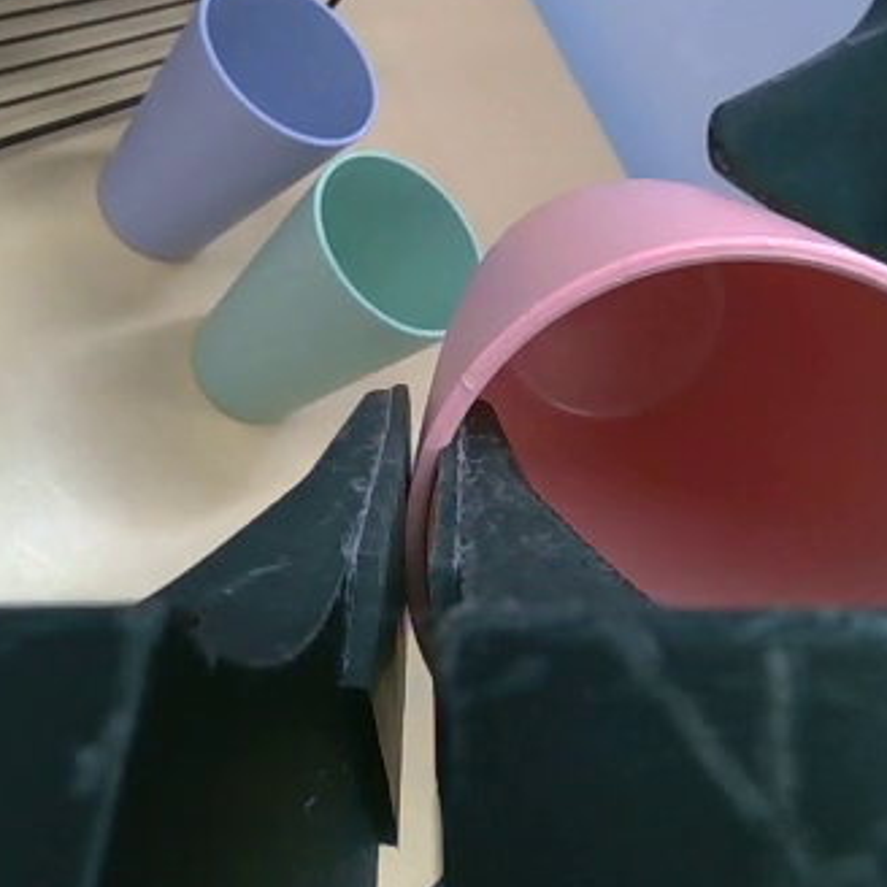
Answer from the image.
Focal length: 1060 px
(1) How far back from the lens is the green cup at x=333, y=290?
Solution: 40.6 cm
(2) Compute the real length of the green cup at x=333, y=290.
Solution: 14.0 cm
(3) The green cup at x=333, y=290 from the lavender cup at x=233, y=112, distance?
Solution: 8.1 cm
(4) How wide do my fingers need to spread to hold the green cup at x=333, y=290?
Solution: 7.4 cm
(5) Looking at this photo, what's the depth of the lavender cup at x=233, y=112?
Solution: 41.4 cm
